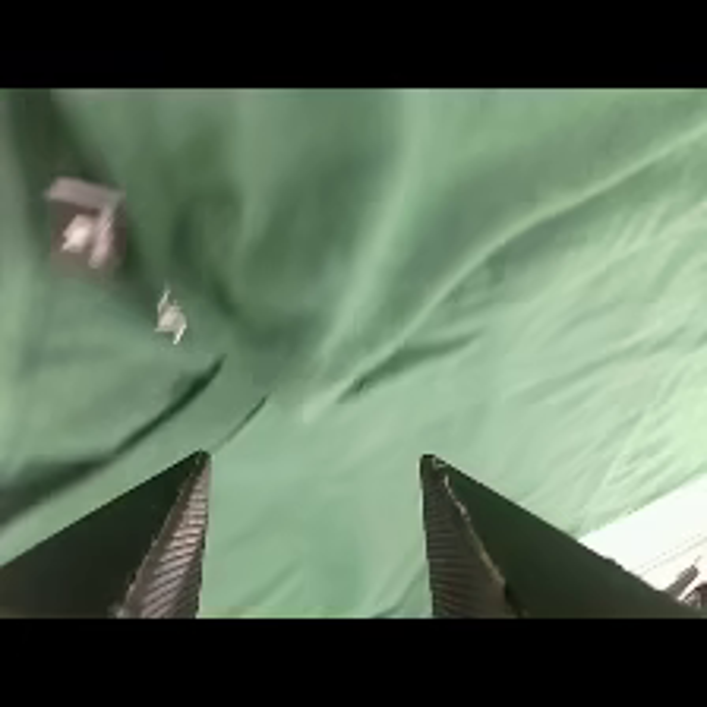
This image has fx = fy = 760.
Query: Could you estimate how far pixel (705,538) is from the camera? Reply in plain English.
Result: 62.4 centimetres from the camera.
Query: Give the depth of pixel (105,383) relative to the camera. Reply in plain English.
Result: Pixel (105,383) sits about 19.0 centimetres away.
Query: What depth does the camera see pixel (528,484) at? Reply in plain English.
Result: 36.9 centimetres.
Query: Which has the larger distance to the camera, pixel (342,235) or pixel (124,121)? Reply in plain English.
Result: Pixel (342,235) is the farther one.
Query: distance camera pixel (222,411)
Reply in plain English.
Result: Depth: 22.0 centimetres.
Query: How far into the scene is pixel (298,374), counting from the camera? Reply in plain English.
Result: It's roughly 22.7 centimetres from the lens.
Query: If I drew a straight line from pixel (528,484) to pixel (124,121), how long would it be? Reply in plain English.
Result: It comes to 28.1 centimetres.
